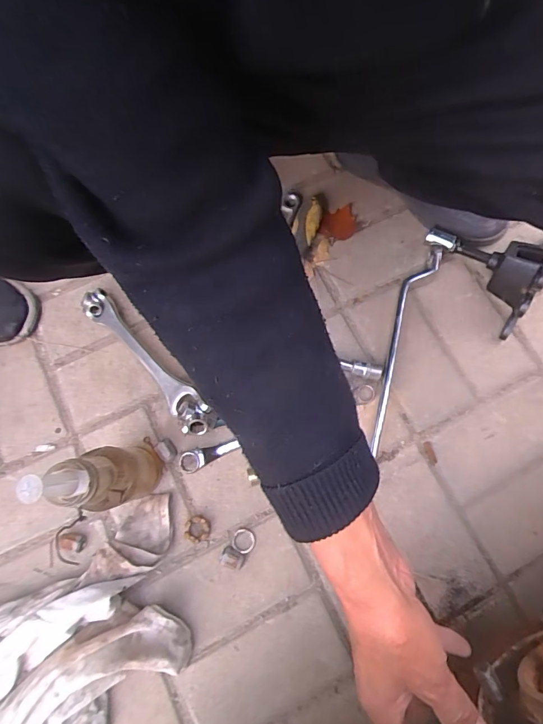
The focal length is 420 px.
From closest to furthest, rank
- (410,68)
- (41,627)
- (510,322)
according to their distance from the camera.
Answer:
(410,68) → (41,627) → (510,322)

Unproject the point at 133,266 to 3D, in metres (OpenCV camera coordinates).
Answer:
(-0.070, -0.048, 0.212)

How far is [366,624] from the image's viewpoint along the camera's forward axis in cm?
25.5

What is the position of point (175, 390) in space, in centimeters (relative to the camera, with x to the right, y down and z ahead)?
(-12.2, 3.6, 53.4)

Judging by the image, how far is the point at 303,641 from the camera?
48.9 cm

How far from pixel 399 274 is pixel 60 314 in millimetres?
484

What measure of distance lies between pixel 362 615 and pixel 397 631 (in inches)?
0.83

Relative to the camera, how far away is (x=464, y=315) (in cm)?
58.7

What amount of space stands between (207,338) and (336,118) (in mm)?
243

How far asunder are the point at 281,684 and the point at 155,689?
0.143 meters

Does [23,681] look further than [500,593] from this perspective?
No

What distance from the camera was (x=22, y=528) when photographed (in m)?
0.510

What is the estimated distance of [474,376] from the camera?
0.568m

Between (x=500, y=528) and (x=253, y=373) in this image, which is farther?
(x=500, y=528)

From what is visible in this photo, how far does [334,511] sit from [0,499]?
1.551 ft

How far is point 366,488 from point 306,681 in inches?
14.24

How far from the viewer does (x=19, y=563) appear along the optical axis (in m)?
0.507

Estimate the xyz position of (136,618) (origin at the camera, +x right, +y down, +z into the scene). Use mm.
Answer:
(-146, 276, 450)

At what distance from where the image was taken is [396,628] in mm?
248

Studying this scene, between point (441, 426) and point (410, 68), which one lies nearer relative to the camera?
point (410, 68)

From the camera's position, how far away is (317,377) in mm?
254

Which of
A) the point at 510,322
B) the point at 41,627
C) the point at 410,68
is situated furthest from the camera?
the point at 510,322

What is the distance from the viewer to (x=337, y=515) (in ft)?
0.814
